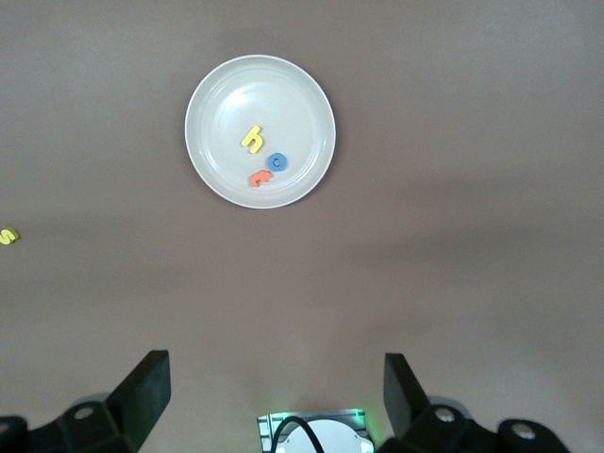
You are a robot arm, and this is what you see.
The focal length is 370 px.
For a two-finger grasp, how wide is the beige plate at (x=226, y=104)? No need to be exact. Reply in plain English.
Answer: I'd say 8 in.
